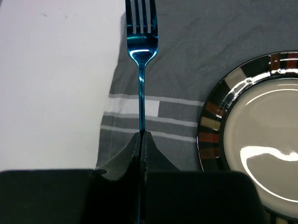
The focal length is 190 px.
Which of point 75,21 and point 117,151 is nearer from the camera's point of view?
point 117,151

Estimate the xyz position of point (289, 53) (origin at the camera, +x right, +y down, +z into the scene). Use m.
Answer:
(0.185, -0.077, 0.243)

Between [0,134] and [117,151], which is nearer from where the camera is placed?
[117,151]

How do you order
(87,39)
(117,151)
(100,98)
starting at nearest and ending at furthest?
(117,151) → (100,98) → (87,39)

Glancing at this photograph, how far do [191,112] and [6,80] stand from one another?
374 millimetres

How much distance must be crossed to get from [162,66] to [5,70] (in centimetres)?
33.5

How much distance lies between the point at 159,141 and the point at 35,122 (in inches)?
9.11

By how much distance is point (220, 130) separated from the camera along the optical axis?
25.0cm

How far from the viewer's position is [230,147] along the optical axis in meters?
0.246

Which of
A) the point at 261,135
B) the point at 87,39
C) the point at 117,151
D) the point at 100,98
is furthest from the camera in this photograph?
the point at 87,39

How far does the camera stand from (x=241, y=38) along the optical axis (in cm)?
27.8

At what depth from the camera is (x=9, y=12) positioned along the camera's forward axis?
1.420 ft

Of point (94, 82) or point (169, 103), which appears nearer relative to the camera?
point (169, 103)

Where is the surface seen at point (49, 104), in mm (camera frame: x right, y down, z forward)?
(-182, -13, 339)

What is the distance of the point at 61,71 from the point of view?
1.161 ft

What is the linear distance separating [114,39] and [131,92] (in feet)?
0.392

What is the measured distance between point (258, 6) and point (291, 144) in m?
0.210

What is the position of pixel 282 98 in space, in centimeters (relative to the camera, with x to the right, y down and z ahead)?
(17.8, -1.8, 24.5)

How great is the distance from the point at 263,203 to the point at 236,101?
0.130 metres

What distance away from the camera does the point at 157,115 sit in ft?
0.913

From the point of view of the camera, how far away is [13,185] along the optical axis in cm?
3.3

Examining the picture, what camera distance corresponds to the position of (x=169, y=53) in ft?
0.983

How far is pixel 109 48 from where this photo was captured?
1.123ft
